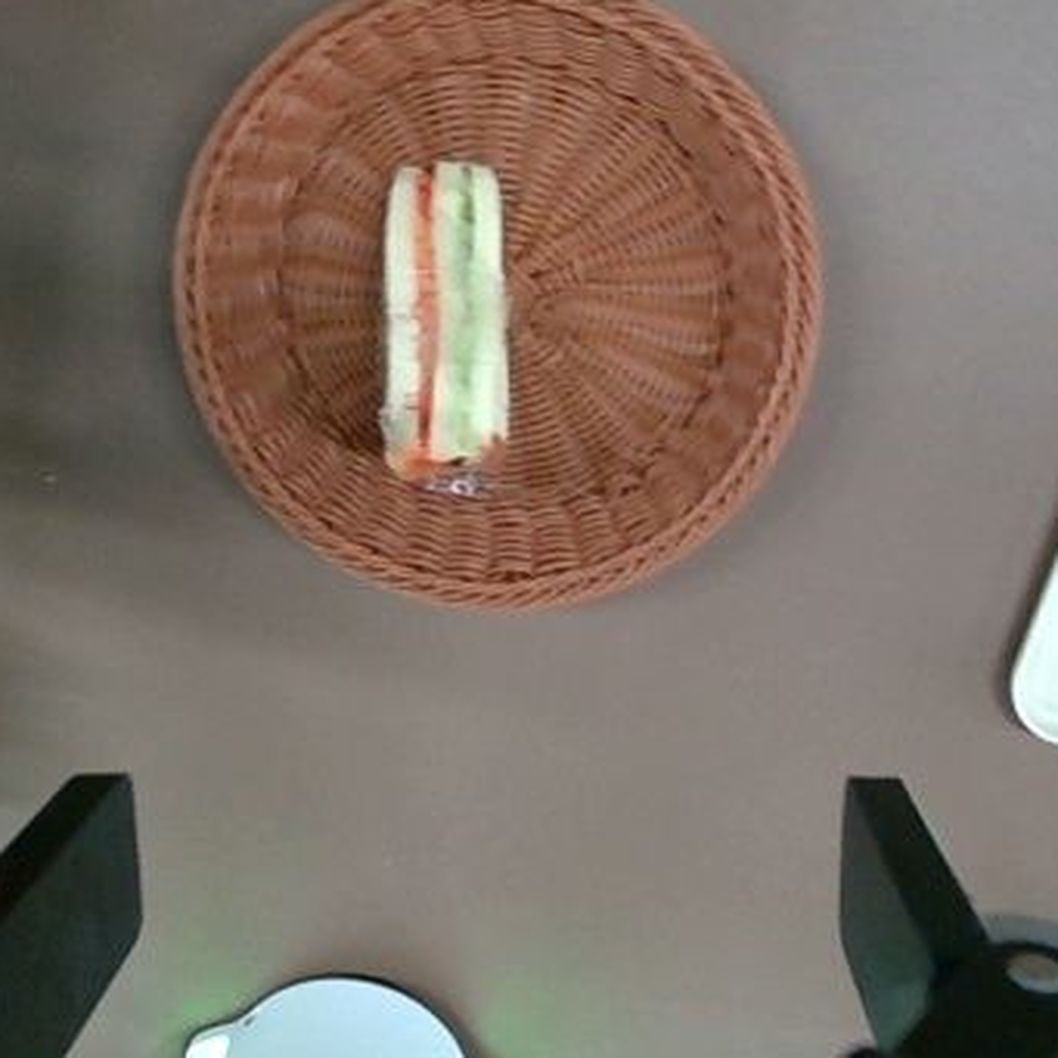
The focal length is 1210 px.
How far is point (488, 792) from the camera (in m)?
0.667
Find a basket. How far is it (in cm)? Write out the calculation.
Location: (659, 221)
Endpoints: (178, 286), (817, 286)
Size in pixels = 817 − 178 = 639 px
True size ≈ 29.0 cm
Distance = focal length × true size ÷ size in pixels = 1210 × 29.0 ÷ 639 = 54.9 cm
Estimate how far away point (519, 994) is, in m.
0.696
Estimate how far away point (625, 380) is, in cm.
59.4
